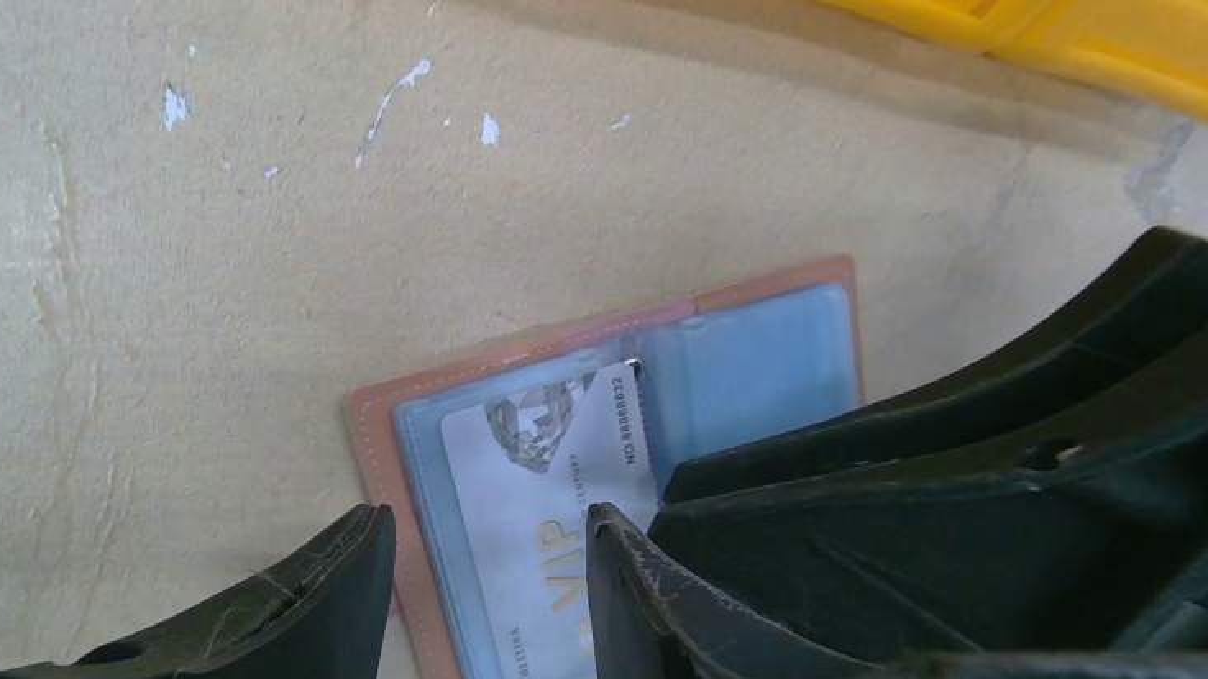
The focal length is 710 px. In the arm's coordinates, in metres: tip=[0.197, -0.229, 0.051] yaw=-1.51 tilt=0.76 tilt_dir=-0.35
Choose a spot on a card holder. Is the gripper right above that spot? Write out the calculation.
Card holder: pixel (754, 361)
Spot straight below the gripper: (438, 475)
Error right in the picture ≈ 0.089 m
Error up in the picture ≈ 0.029 m
Picture right, in the arm's axes = (cos(yaw), sin(yaw)) = (cos(-1.51), sin(-1.51)) = (0.061, -0.998)
Picture up, in the arm's axes = (-sin(yaw), cos(yaw)) = (0.998, 0.061)
Move = error right × picture right + error up × picture up = 0.089 × (0.061, -0.998) + 0.029 × (0.998, 0.061) = (0.034, -0.087) m
New position = tip + move = (0.197, -0.229) + (0.034, -0.087) = (0.231, -0.316) m
Length of the move = √(0.034² + (-0.087)²) = 0.093 m
Lined up (within 0.02 m)? 0.093 ≥ 0.02, so no
